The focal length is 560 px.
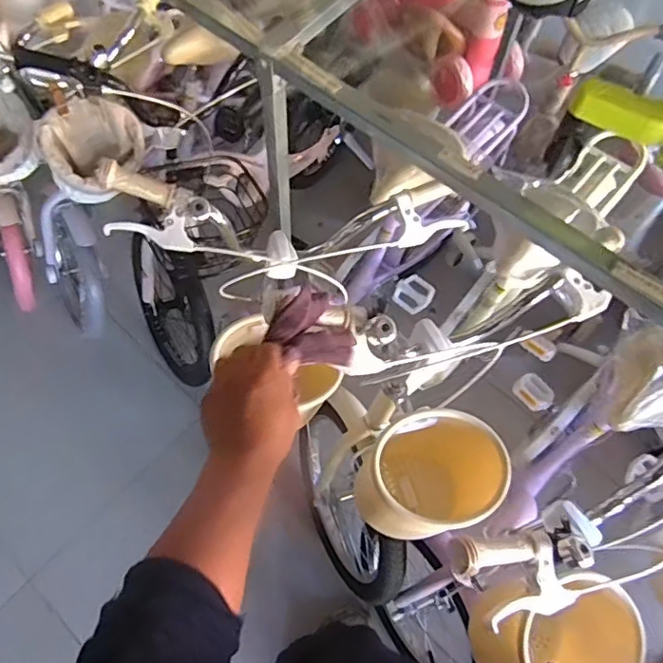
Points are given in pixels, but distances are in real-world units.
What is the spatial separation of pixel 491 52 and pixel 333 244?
94.9 centimetres

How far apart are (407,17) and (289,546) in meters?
1.421

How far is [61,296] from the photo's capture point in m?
1.572

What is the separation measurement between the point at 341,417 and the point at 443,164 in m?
0.579

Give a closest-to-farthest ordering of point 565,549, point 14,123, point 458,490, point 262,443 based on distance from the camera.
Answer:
point 262,443, point 565,549, point 458,490, point 14,123

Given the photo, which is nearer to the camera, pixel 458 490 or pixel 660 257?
pixel 458 490

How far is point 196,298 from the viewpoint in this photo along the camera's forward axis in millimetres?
1264

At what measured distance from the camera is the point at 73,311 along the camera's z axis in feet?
5.134

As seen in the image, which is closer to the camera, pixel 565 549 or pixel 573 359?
pixel 565 549

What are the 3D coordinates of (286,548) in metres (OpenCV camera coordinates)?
(-0.121, 0.546, 1.389)

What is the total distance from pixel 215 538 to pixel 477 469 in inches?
24.83

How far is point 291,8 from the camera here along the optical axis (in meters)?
2.061

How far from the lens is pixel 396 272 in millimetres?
1429

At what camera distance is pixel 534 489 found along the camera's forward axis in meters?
1.172

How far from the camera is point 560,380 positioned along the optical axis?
142.4 centimetres

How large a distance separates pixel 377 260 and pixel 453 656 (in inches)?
34.70

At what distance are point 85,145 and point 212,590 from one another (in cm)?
102.6

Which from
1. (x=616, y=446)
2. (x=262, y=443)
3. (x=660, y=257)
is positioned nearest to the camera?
(x=262, y=443)

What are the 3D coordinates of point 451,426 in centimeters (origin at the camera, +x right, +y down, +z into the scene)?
(20.8, 17.4, 103.3)

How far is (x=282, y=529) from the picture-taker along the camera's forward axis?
55.39 inches

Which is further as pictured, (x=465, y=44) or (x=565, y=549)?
(x=465, y=44)

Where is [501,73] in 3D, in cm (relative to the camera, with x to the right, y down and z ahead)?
(42.2, -65.7, 151.8)

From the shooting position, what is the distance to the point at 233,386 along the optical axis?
19.92 inches
